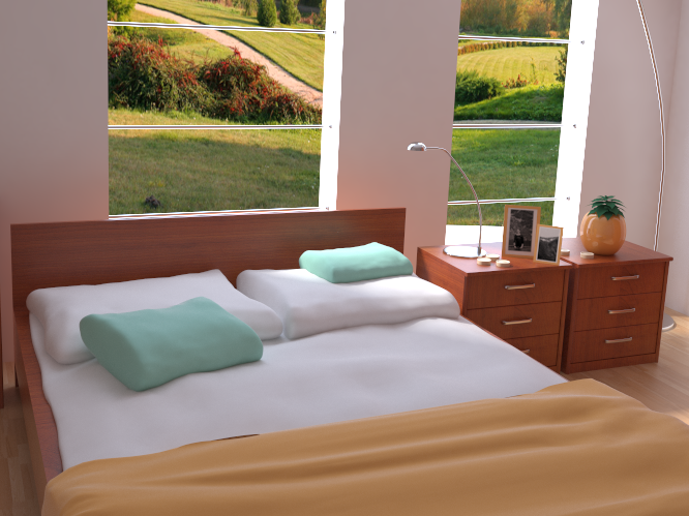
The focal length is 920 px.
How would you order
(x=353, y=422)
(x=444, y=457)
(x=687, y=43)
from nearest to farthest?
(x=444, y=457), (x=353, y=422), (x=687, y=43)

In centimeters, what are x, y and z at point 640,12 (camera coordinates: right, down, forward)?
(122, -101, 370)

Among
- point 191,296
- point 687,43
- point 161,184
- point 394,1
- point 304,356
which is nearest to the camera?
point 304,356

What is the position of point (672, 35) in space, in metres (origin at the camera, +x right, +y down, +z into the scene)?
(1.50, -1.01, 4.12)

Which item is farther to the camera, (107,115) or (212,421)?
(107,115)

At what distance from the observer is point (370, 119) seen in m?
3.64

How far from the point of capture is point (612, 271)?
3417 millimetres

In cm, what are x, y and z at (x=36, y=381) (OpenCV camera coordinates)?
(-82, 33, 247)

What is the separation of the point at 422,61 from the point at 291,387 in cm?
175

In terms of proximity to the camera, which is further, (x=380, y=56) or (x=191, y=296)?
(x=380, y=56)

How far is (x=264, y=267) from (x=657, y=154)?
204cm

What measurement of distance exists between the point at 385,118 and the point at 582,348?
118 centimetres

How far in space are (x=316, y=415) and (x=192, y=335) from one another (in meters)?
0.44

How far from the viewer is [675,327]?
13.3 feet

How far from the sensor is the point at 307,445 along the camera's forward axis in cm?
204

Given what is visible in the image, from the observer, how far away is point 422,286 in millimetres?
3077

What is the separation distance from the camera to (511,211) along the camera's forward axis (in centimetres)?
338

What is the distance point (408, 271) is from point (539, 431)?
3.64ft

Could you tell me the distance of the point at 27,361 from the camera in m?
2.60

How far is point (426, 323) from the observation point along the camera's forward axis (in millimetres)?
2934

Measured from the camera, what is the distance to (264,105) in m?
5.60

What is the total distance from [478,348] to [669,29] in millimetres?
2162

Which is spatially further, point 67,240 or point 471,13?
point 471,13
